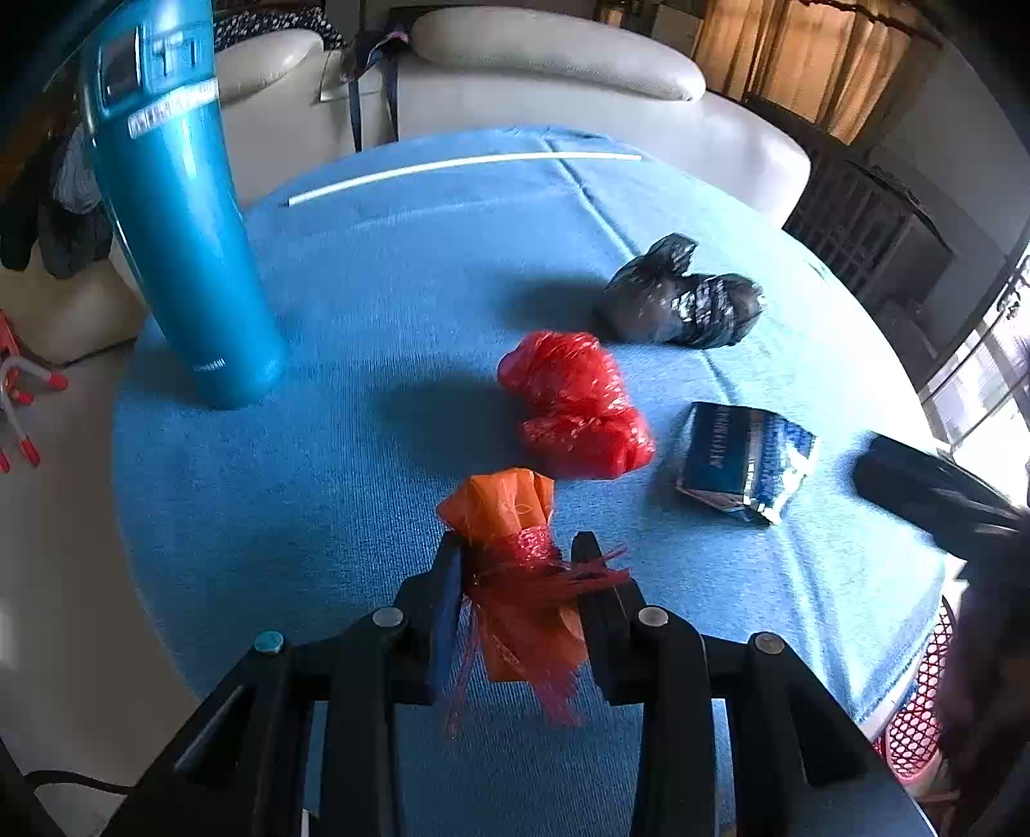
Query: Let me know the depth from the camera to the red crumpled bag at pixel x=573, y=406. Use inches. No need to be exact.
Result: Looks like 6 in.
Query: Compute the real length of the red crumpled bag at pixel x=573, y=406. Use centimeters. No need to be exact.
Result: About 7 cm, I think.
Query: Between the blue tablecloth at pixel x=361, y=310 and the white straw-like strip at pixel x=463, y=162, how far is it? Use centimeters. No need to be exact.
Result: approx 31 cm
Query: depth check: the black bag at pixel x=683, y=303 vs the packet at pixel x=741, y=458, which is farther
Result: The black bag is further away.
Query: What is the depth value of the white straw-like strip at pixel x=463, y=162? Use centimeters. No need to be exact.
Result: Depth: 39 cm.
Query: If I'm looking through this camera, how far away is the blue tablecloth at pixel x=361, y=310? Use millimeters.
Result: I'd say 227 mm.
